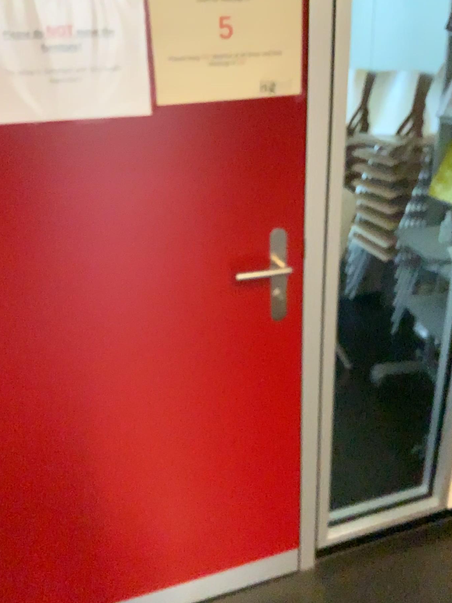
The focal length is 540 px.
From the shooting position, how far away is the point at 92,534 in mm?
1406

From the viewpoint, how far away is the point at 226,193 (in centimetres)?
115

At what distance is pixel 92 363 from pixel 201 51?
0.69m

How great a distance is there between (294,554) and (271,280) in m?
0.93

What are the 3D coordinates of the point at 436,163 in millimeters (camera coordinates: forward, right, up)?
(2639, 1025, 673)

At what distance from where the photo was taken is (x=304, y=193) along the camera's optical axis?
3.95 feet

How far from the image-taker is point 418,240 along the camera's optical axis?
2.66 meters

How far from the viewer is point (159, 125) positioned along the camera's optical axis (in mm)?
1049

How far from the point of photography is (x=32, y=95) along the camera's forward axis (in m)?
0.96

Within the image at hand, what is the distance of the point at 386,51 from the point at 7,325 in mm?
2547

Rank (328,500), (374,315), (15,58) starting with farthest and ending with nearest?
(374,315)
(328,500)
(15,58)

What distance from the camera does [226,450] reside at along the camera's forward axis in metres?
1.43

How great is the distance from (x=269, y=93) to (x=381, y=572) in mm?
1455

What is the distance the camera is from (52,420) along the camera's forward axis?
1233mm

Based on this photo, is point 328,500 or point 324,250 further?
point 328,500

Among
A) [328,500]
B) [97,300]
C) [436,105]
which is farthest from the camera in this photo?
[436,105]

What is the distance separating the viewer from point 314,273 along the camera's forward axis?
129cm

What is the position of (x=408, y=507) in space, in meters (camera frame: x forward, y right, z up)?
(1.79, 0.60, -0.67)

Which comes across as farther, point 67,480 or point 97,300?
point 67,480

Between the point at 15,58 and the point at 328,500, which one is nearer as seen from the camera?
the point at 15,58

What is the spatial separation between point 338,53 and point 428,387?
1.83 meters

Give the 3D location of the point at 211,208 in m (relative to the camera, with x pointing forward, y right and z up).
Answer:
(1.15, -0.03, 0.20)

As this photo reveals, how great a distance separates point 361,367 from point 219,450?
1.52 meters
